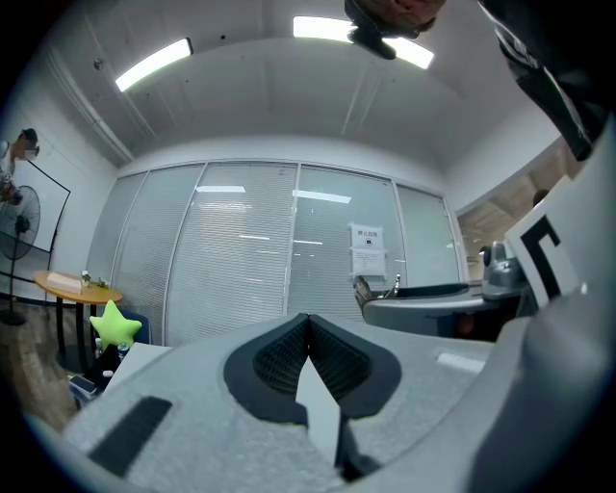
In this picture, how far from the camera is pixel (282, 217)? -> 1268 mm
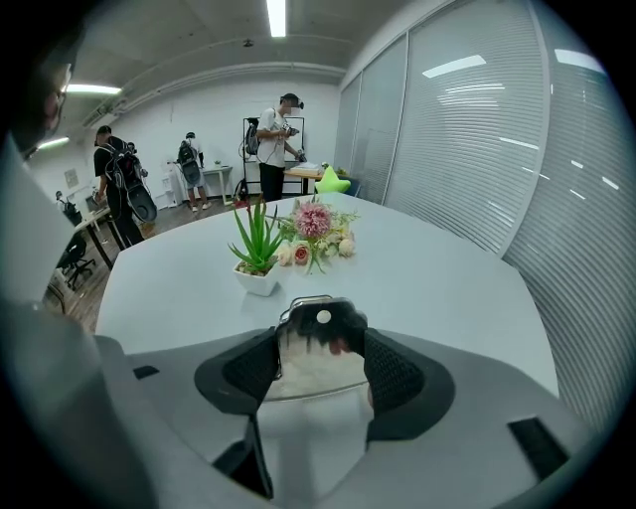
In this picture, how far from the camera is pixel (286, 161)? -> 2691 mm
